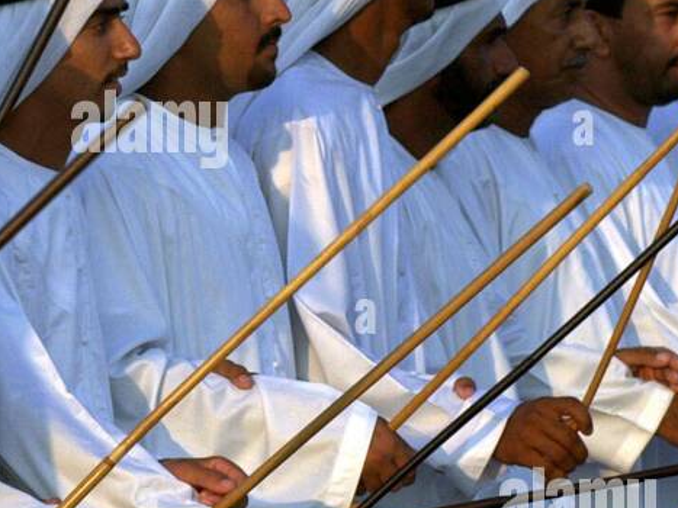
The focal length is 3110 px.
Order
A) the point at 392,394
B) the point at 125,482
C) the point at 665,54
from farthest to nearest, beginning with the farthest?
the point at 665,54, the point at 392,394, the point at 125,482

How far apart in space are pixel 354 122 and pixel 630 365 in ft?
2.50

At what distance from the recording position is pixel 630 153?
7156mm

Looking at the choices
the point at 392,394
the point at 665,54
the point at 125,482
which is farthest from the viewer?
the point at 665,54

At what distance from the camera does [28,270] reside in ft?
15.5

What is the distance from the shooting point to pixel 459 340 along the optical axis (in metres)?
6.29

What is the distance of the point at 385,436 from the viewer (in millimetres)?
5012

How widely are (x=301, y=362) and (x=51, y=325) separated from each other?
36.8 inches

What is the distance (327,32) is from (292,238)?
500mm

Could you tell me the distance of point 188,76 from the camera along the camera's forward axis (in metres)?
5.45

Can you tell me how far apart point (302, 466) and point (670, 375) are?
1231 mm

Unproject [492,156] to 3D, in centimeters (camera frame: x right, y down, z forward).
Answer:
(33, -21, 660)

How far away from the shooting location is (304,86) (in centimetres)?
583

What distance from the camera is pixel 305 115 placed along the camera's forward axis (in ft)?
18.8

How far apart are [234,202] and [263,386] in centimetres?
42

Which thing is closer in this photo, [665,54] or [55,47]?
[55,47]

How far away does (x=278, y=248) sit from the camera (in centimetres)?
547

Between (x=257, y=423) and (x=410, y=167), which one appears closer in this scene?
(x=257, y=423)

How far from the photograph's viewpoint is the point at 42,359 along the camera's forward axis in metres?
4.57

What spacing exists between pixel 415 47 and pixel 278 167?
30.4 inches

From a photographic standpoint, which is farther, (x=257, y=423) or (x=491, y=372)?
(x=491, y=372)

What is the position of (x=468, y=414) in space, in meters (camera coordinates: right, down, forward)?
(0.16, 0.20, 3.85)

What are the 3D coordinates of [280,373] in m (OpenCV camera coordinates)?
(-0.10, 0.21, 5.42)
